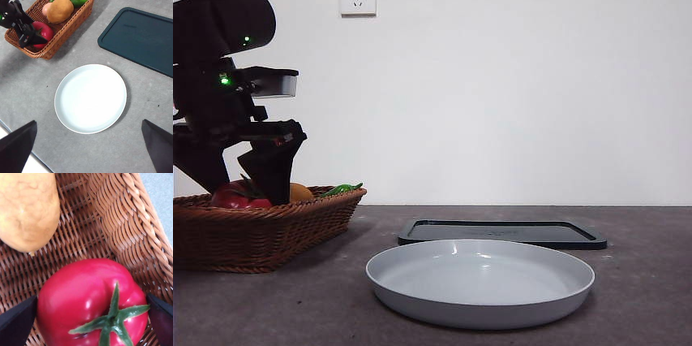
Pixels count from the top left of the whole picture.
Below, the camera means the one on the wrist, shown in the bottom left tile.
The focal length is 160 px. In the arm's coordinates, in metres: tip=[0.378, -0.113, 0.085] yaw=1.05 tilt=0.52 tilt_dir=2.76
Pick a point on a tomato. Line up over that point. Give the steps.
Tomato: pixel (78, 292)
Where the gripper would land: (93, 299)
Offset right in the image ≈ -0.007 m
Offset up in the image ≈ 0.006 m
Image right, in the arm's axes = (cos(yaw), sin(yaw)) = (cos(1.05), sin(1.05)) = (0.498, 0.867)
Image up, in the arm's axes = (-sin(yaw), cos(yaw)) = (-0.867, 0.498)
Move = offset right × image right + offset up × image up = -0.007 × (0.498, 0.867) + 0.006 × (-0.867, 0.498) = (-0.009, -0.003) m
Goal = tip + move = (0.378, -0.113) + (-0.009, -0.003) = (0.369, -0.116) m
Distance to move = √((-0.009)² + (-0.003)²) = 0.009 m
Already lined up (within 0.02 m)? 0.009 < 0.02, so yes
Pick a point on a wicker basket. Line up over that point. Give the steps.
Wicker basket: pixel (129, 227)
Where the gripper would land: (93, 299)
Offset right in the image ≈ 0.031 m
Offset up in the image ≈ 0.060 m
Image right, in the arm's axes = (cos(yaw), sin(yaw)) = (cos(1.05), sin(1.05)) = (0.498, 0.867)
Image up, in the arm's axes = (-sin(yaw), cos(yaw)) = (-0.867, 0.498)
Move = offset right × image right + offset up × image up = 0.031 × (0.498, 0.867) + 0.060 × (-0.867, 0.498) = (-0.037, 0.057) m
Goal = tip + move = (0.378, -0.113) + (-0.037, 0.057) = (0.341, -0.056) m
Distance to move = √((-0.037)² + 0.057²) = 0.068 m
Already lined up (within 0.02 m)? 0.068 ≥ 0.02, so no
